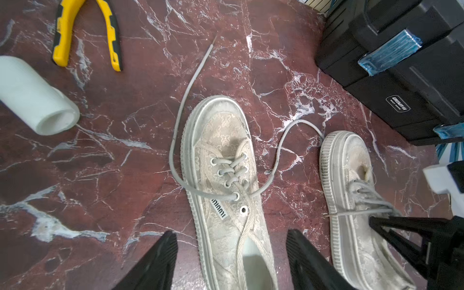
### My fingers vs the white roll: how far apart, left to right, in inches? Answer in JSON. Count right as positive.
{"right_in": -6.5}

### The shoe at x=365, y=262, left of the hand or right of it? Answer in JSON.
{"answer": "right"}

